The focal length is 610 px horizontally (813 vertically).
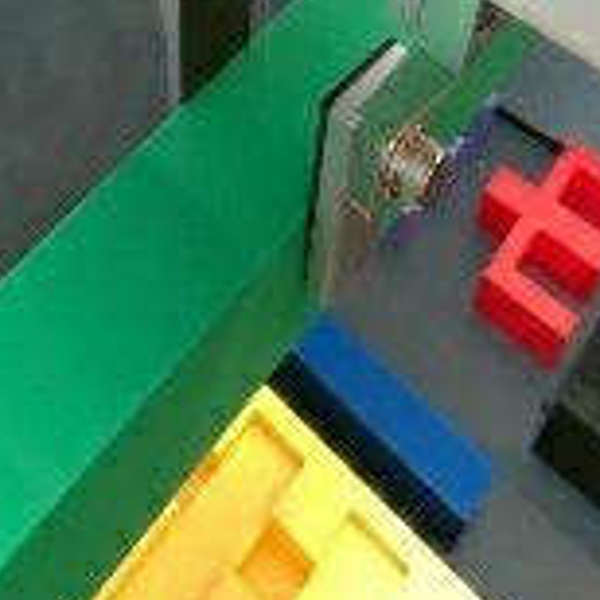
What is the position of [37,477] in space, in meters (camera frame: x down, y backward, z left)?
(0.024, -0.107, 0.048)

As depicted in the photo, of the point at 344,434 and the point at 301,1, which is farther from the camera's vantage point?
the point at 344,434

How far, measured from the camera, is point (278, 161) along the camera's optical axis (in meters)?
0.149

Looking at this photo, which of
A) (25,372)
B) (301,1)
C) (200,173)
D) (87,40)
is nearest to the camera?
(25,372)

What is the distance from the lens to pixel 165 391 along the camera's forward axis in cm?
12.2

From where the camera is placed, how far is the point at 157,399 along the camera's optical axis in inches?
4.74

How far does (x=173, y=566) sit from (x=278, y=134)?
0.788 feet

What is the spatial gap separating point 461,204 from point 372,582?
0.962 ft

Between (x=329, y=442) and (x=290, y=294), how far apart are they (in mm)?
287

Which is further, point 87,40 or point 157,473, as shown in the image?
point 87,40

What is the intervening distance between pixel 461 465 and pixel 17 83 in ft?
1.156

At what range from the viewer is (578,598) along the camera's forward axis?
0.393 meters

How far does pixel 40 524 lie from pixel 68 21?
1.292ft

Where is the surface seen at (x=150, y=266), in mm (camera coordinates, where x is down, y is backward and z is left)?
(-5, -132, 33)

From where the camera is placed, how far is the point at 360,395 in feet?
1.333

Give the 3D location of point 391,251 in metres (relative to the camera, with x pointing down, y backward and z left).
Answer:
(-0.030, -0.519, -0.074)

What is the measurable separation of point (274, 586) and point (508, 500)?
0.170 metres

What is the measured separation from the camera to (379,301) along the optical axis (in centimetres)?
49.2

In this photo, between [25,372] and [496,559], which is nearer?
[25,372]

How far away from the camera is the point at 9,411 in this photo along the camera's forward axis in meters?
0.112

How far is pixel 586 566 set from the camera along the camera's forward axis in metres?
0.403

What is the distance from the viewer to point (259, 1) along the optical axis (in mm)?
539

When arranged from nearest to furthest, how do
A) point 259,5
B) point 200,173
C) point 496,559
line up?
point 200,173 → point 496,559 → point 259,5
